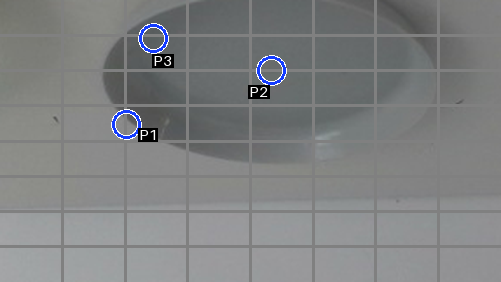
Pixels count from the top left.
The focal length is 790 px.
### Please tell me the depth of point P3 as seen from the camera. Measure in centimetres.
44.7 centimeters.

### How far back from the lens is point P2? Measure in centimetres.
47.2 centimeters.

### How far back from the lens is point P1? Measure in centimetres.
54.5 centimeters.

